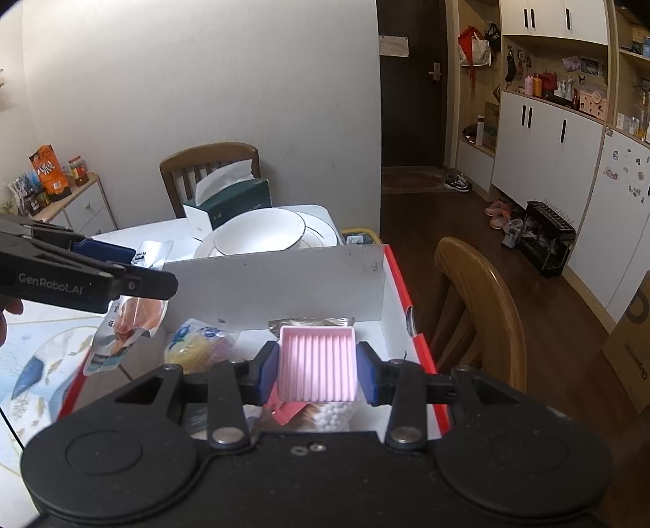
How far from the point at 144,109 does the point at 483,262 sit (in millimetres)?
1295

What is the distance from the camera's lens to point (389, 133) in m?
2.587

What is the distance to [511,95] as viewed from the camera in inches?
61.04

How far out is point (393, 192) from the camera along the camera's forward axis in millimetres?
2432

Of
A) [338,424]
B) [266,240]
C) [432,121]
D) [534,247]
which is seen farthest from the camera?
[432,121]

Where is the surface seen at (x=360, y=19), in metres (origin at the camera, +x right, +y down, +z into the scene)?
(0.159, -0.979, 0.829)

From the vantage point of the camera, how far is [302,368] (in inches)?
5.78

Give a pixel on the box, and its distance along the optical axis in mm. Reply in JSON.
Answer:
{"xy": [398, 280], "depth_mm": 249}

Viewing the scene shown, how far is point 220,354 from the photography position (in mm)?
284

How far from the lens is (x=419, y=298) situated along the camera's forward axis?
1445 mm

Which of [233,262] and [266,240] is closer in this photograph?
[233,262]

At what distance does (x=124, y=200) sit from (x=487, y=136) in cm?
263.1

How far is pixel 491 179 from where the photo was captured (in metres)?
2.116

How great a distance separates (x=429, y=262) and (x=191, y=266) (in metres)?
1.564

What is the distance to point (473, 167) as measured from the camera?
2.341 m

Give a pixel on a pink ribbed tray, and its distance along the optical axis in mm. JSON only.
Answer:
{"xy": [317, 362], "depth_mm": 149}

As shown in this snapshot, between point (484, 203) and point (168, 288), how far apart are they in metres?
2.621

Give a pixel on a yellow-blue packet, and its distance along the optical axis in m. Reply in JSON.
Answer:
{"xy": [195, 341], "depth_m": 0.276}

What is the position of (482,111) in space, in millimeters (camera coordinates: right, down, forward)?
(1439, -1464, 2082)
